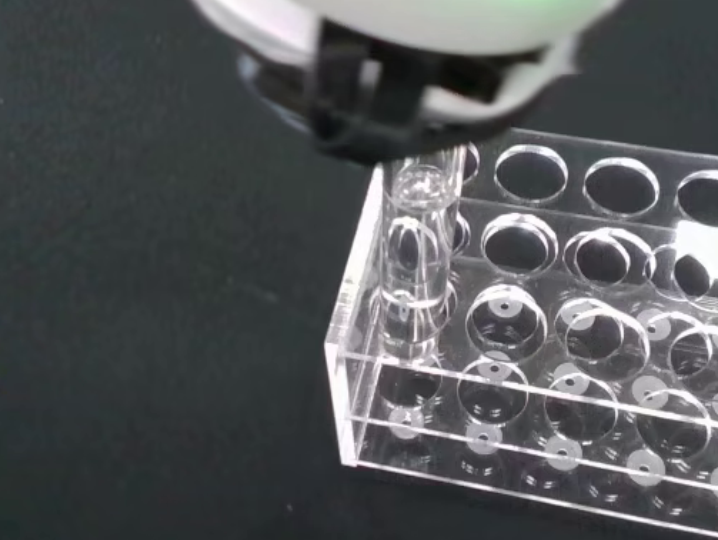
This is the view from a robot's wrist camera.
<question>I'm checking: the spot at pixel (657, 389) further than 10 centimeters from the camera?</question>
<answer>Yes.</answer>
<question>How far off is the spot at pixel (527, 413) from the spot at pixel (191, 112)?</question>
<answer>18.7 centimeters.</answer>
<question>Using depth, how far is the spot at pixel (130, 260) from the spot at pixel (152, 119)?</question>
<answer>6.7 centimeters.</answer>
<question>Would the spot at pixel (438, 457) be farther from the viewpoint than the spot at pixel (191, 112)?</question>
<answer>No.</answer>
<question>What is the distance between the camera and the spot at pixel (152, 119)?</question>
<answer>34.5 centimeters.</answer>
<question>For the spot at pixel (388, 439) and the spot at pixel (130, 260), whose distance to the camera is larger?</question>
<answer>The spot at pixel (130, 260).</answer>
